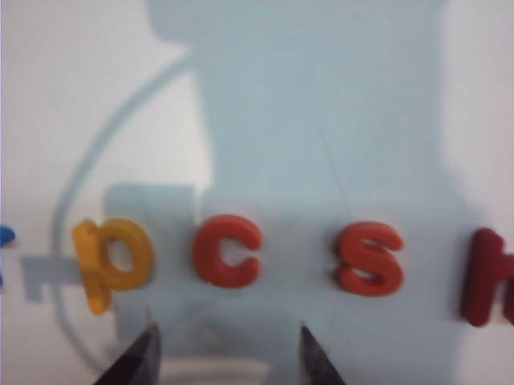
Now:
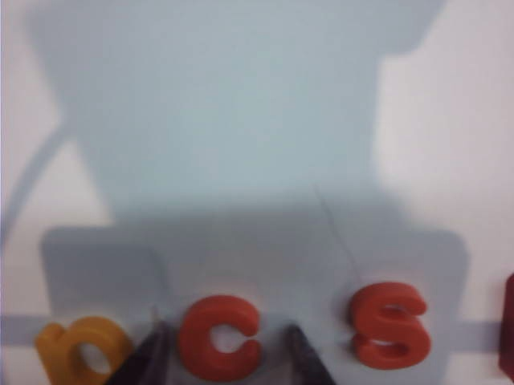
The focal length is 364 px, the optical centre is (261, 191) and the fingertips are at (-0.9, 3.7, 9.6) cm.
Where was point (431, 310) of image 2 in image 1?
[406, 249]
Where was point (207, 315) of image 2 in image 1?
[219, 228]
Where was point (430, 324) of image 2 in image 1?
[404, 260]
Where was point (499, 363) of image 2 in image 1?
[461, 306]
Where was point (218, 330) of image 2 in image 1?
[226, 242]
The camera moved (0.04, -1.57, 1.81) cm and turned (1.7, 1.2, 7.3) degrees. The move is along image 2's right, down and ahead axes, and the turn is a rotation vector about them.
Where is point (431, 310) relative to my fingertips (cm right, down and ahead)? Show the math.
Same point in image 1: (406, 249)
Lens distortion: small
With the camera's turn undone = (406, 249) rotated by (-1.7, -1.2, -7.3) degrees = (405, 241)
Shift in y = 241 − 310 = -69 px
Pixels from centre = 241 − 191 = 50 px
Depth = (focal length × move down − pixels from centre × move ahead) ÷ shift = (364 × (-1.57) − 50 × 1.81) ÷ (-69) = (-571.48 − 90.5) ÷ (-69) = -661.98 ÷ (-69) = 9.6 cm
Right of the camera = (x − centre x) × depth ÷ focal length = (431 − 261) × 9.6 ÷ 364 = 4.5 cm
Down from the camera = (y − centre y) × depth ÷ focal length = (310 − 191) × 9.6 ÷ 364 = 3.1 cm
Offset = (right, down, depth) − fingertips = (4.5, 3.1, 9.6) − (-0.9, 3.7, 9.6) = (5.4, -0.6, 0.0) cm
Between the fingers? no
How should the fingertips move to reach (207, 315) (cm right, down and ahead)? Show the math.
Same point in image 1: (219, 228)
Lens distortion: small
With the camera's turn undone = (219, 228) rotated by (-1.7, -1.2, -7.3) degrees = (217, 245)
Shift in y = 245 − 315 = -70 px
Pixels from centre = 245 − 191 = 54 px
Depth = (focal length × move down − pixels from centre × move ahead) ÷ shift = (364 × (-1.57) − 54 × 1.81) ÷ (-70) = (-571.48 − 97.74) ÷ (-70) = -669.22 ÷ (-70) = 9.6 cm
Right of the camera = (x − centre x) × depth ÷ focal length = (207 − 261) × 9.6 ÷ 364 = -1.4 cm
Down from the camera = (y − centre y) × depth ÷ focal length = (315 − 191) × 9.6 ÷ 364 = 3.3 cm
Offset = (right, down, depth) − fingertips = (-1.4, 3.3, 9.6) − (-0.9, 3.7, 9.6) = (-0.5, -0.4, 0.0) cm
Between the fingers? yes
